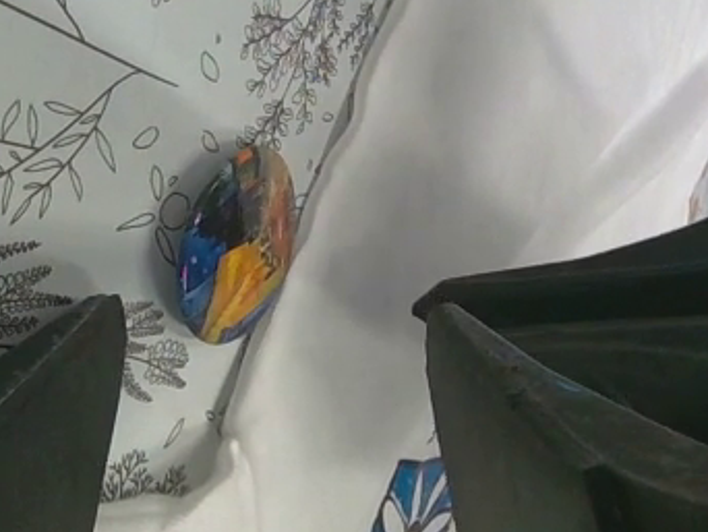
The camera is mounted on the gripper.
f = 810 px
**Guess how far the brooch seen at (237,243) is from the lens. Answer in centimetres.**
Estimated at 16.7 centimetres.

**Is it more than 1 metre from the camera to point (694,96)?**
no

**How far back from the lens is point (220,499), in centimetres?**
The camera is 18.4 centimetres from point (220,499).

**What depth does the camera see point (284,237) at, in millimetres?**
The depth is 188 millimetres.

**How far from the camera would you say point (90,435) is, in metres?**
Point (90,435) sits about 0.122 metres away.

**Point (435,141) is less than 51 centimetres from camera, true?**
yes

